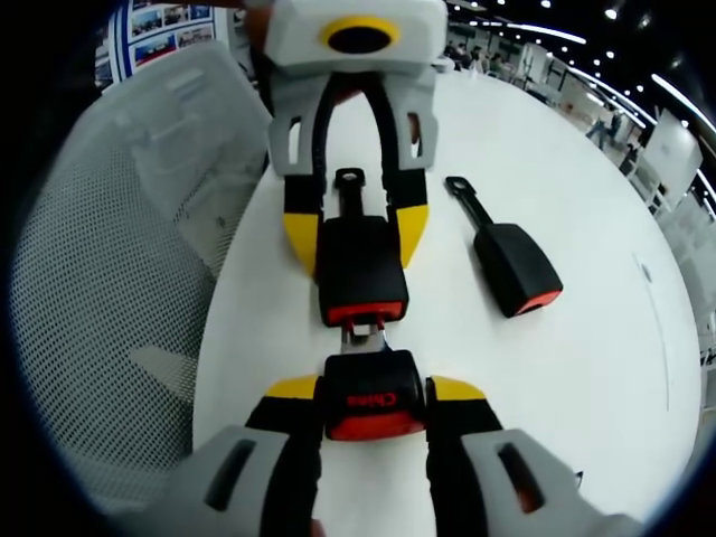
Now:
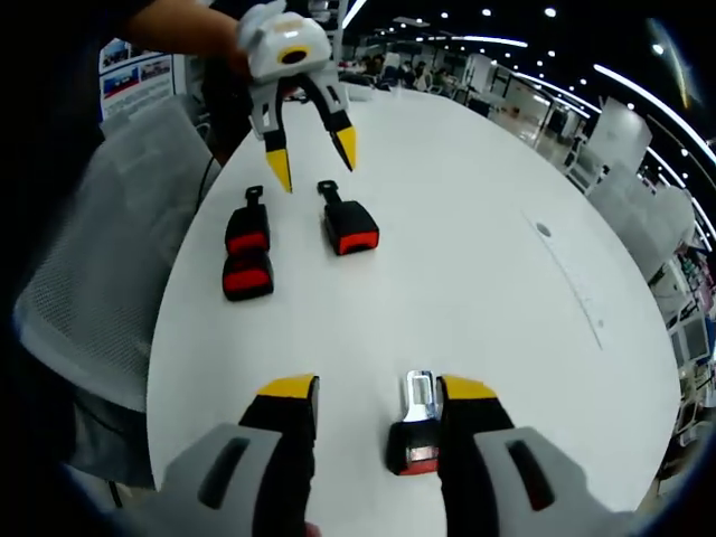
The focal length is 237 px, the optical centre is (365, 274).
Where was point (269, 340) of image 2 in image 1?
[413, 467]
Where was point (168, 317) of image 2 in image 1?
[214, 405]
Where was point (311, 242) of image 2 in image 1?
[464, 287]
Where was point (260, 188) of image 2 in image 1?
[356, 173]
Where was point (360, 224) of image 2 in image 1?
[546, 275]
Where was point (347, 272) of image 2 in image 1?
[517, 346]
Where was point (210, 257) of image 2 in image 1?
[283, 299]
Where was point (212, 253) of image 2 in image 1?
[284, 289]
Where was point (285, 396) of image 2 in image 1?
on the gripper
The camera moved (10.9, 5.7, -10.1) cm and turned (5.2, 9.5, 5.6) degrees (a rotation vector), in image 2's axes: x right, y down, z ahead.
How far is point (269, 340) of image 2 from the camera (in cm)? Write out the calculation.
Same point in image 1: (413, 467)
Lens distortion: too large to triangulate
Estimated depth ≈ 19.5 cm
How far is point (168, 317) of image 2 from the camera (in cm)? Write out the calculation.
Same point in image 1: (214, 405)
Lens distortion: too large to triangulate
Estimated depth ≈ 18.8 cm
